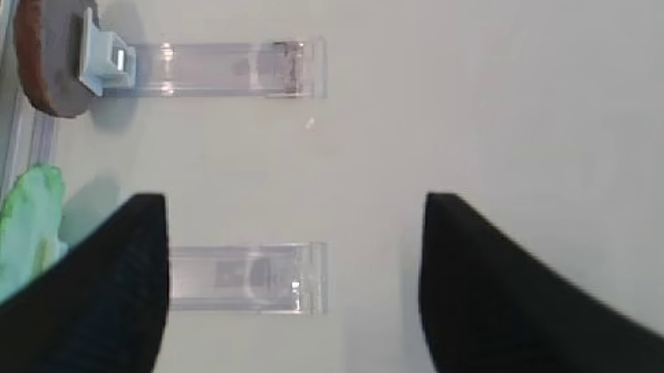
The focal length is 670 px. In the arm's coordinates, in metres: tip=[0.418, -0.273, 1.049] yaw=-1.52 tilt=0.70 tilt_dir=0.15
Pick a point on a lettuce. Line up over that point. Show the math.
Lettuce: pixel (22, 236)
Where the gripper would land: (326, 291)
Offset right in the image ≈ -0.141 m
Offset up in the image ≈ 0.022 m
Image right, in the arm's axes = (cos(yaw), sin(yaw)) = (cos(-1.52), sin(-1.52)) = (0.051, -0.999)
Image up, in the arm's axes = (-sin(yaw), cos(yaw)) = (0.999, 0.051)
Move = offset right · image right + offset up · image up = -0.141 · (0.051, -0.999) + 0.022 · (0.999, 0.051) = (0.015, 0.142) m
Target = tip + move = (0.418, -0.273) + (0.015, 0.142) = (0.433, -0.131) m
Distance to move = √(0.015² + 0.142²) = 0.143 m
Already lined up (within 0.02 m)? 0.143 ≥ 0.02, so no
